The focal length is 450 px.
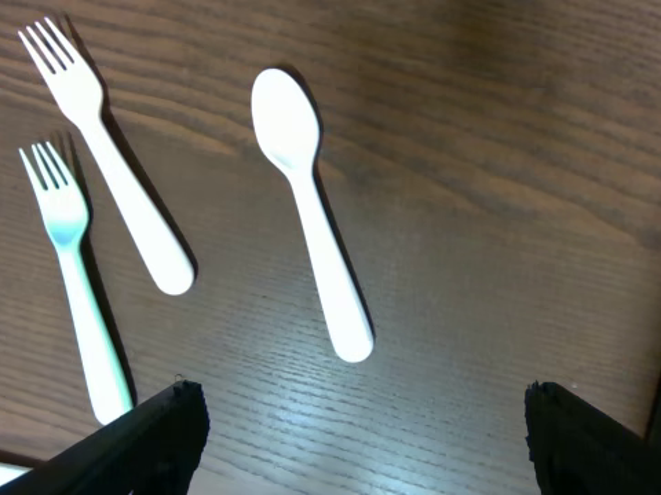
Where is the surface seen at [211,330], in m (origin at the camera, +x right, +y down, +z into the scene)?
(-0.067, 0.047, 0.257)

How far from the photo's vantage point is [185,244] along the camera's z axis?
256 millimetres

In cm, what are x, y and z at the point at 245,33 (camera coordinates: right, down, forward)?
(-4.6, -11.6, 24.5)

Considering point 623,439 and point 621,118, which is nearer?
point 623,439

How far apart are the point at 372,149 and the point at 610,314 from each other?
0.521ft

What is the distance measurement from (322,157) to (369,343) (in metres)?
0.105

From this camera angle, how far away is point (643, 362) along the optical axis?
23.3 centimetres

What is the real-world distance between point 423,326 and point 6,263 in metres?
0.240

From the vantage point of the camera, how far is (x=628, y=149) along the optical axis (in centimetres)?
22.7

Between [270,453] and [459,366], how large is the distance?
11.8cm

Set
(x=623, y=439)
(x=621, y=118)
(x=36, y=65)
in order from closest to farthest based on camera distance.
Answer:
(x=623, y=439) → (x=621, y=118) → (x=36, y=65)

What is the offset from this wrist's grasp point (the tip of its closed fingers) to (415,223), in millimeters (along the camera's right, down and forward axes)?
(41, -47, 147)

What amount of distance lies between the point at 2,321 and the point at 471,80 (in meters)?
0.298

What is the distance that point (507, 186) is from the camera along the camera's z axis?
23.5cm

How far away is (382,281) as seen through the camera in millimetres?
245

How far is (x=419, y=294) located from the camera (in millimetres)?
244

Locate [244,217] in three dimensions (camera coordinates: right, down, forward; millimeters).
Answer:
(-47, -16, 251)

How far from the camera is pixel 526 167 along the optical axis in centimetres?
23.4

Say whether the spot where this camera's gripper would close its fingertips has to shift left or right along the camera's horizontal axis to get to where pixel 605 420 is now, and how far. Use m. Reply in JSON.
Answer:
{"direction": "right", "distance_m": 0.040}

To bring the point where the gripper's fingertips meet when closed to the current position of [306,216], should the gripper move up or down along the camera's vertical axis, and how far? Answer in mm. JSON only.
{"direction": "up", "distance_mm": 51}

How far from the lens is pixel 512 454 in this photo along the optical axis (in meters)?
0.244

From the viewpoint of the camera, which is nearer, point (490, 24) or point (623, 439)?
point (623, 439)

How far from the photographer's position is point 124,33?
0.252 m

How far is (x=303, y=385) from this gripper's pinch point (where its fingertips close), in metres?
0.166

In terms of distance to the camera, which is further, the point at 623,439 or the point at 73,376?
the point at 73,376

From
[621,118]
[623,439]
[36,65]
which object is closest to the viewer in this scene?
[623,439]

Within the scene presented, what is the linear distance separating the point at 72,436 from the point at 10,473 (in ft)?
0.134
